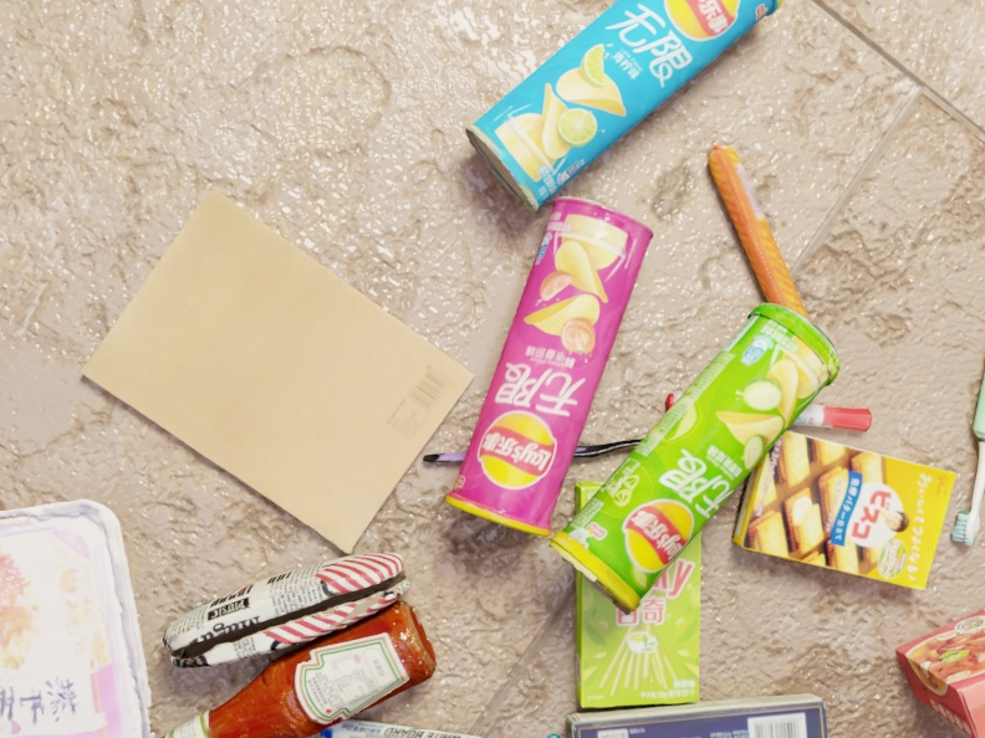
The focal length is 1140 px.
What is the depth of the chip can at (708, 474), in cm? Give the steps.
Edge pixels: (810, 321), (586, 579)
Real span across the view ≈ 22.2 cm
Apparent span = √((810 − 586)² + (579 − 321)²) = 342 px
Depth = focal length × real span ÷ apparent span = 1140 × 22.2 ÷ 342 = 74.0 cm
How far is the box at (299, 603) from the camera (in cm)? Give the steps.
Edge pixels: (164, 645), (405, 573)
Real span across the view ≈ 16.5 cm
Apparent span = √((405 − 164)² + (645 − 573)²) = 252 px
Depth = focal length × real span ÷ apparent span = 1140 × 16.5 ÷ 252 = 74.6 cm
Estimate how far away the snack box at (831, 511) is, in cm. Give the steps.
Edge pixels: (746, 483), (941, 533)
Real span across the view ≈ 14.2 cm
Apparent span = √((941 − 746)² + (533 − 483)²) = 201 px
Depth = focal length × real span ÷ apparent span = 1140 × 14.2 ÷ 201 = 80.5 cm
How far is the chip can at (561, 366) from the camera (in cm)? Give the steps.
Edge pixels: (604, 207), (494, 523)
Real span across the view ≈ 21.7 cm
Apparent span = √((604 − 494)² + (523 − 207)²) = 335 px
Depth = focal length × real span ÷ apparent span = 1140 × 21.7 ÷ 335 = 73.8 cm
